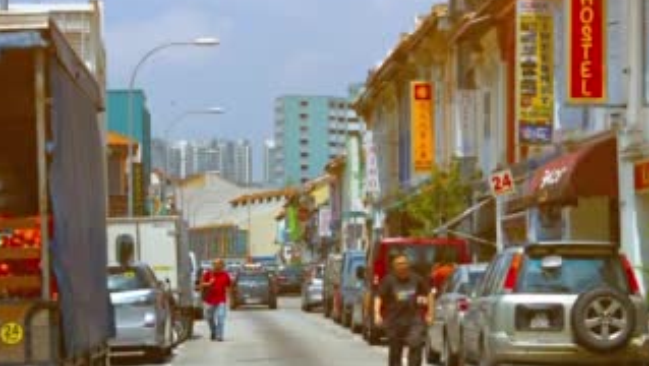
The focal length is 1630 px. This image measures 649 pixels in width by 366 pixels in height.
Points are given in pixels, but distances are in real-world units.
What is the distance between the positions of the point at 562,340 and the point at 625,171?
11.1 m

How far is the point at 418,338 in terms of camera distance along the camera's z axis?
2071 cm

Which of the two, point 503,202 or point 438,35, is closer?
point 503,202

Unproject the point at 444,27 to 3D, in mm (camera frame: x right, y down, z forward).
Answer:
(3668, -4754, 49888)

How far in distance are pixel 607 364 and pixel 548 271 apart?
4.17ft

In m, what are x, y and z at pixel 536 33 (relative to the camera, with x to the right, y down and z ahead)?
(4.28, -3.03, 32.97)

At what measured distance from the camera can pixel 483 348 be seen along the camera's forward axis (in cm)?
1921

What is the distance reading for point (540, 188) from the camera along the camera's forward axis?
3265cm

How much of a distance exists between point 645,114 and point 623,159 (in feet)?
4.22

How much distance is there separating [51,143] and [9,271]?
96 centimetres

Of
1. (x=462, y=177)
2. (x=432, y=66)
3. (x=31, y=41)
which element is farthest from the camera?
(x=432, y=66)

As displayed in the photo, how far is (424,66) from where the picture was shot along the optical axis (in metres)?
55.6

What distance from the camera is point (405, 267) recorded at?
68.7 ft

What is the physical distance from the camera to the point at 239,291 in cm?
6433

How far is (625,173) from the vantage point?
95.5 ft

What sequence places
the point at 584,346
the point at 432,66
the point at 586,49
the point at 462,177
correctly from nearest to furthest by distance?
1. the point at 584,346
2. the point at 586,49
3. the point at 462,177
4. the point at 432,66

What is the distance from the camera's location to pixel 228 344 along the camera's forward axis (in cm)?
3437

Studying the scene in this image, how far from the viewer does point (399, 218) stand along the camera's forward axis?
206ft

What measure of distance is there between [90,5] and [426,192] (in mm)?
12199

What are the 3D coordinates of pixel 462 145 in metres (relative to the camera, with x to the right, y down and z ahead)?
(3.98, -1.08, 46.86)

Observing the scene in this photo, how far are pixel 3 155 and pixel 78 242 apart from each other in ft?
6.21

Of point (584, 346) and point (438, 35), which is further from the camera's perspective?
point (438, 35)

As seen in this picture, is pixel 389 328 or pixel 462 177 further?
pixel 462 177
